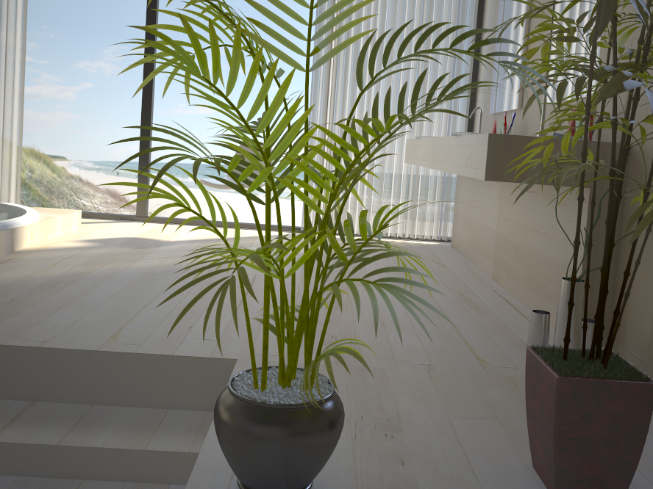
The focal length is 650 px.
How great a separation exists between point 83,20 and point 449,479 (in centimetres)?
1440

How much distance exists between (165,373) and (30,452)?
0.42 metres

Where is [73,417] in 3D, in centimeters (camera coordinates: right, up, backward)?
(-75, -51, -199)

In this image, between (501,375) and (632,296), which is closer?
(501,375)

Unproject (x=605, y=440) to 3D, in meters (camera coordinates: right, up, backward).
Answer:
(0.56, -0.39, -1.32)

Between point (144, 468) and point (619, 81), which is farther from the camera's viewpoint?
point (144, 468)

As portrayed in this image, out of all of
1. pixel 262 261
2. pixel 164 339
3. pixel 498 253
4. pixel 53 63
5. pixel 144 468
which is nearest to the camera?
pixel 262 261

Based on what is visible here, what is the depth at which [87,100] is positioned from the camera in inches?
551

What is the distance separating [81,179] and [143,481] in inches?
530

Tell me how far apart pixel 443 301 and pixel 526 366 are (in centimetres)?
158

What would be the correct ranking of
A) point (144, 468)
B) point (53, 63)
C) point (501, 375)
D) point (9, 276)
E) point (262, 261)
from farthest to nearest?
1. point (53, 63)
2. point (9, 276)
3. point (501, 375)
4. point (144, 468)
5. point (262, 261)

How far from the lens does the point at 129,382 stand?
208cm

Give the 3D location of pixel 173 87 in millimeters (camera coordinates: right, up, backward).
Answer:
(-3449, 3565, -14586)

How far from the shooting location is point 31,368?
6.80 feet

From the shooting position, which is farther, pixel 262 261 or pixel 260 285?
pixel 260 285

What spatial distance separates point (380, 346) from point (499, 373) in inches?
16.5

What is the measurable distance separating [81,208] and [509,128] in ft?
40.9

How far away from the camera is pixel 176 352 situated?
2.10 metres

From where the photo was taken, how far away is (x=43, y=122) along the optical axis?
13640 mm

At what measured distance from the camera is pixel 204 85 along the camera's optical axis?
1120 mm

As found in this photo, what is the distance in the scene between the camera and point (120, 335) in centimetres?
224

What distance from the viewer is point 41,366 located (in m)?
2.07

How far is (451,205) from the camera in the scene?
16.2 feet
